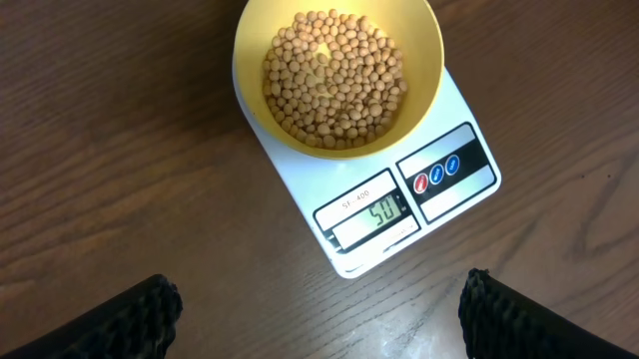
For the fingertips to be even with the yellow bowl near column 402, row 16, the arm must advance 6.7 in.
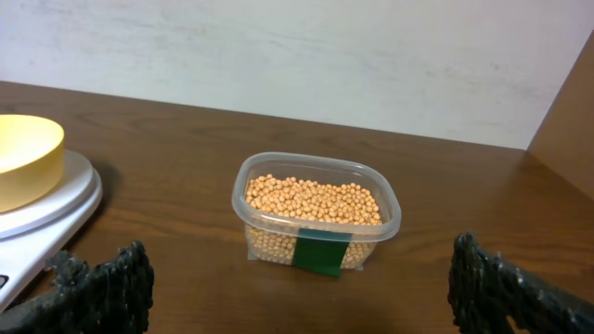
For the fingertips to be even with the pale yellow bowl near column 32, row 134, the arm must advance 8.5 in.
